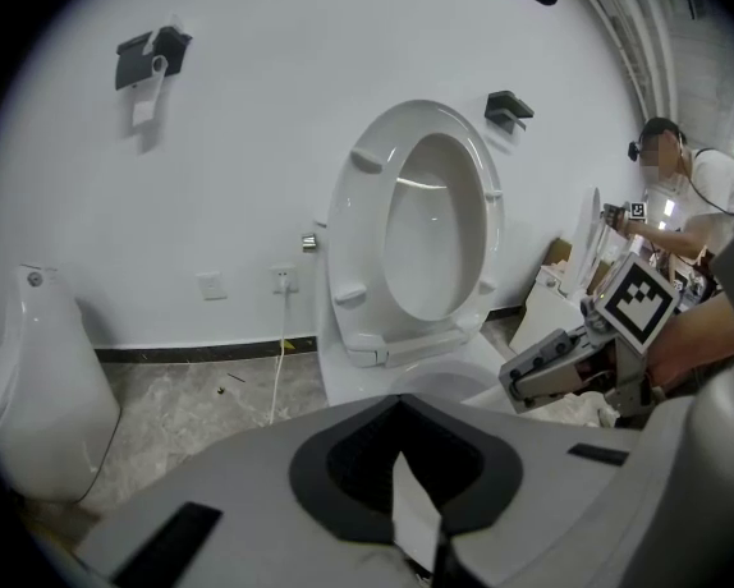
How far is the surface at (x=538, y=400) to the surface at (x=466, y=267), in millimeters? A rough figure will do. roughly 267 mm
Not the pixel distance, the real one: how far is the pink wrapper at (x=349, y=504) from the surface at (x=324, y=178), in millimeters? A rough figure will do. I can't find the pink wrapper in this picture.
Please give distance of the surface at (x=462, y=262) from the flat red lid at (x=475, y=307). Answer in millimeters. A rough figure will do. I'd need a view that shows the flat red lid, and this one doesn't.
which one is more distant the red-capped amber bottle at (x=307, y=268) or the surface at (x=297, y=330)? This image doesn't seem to have a red-capped amber bottle in it.
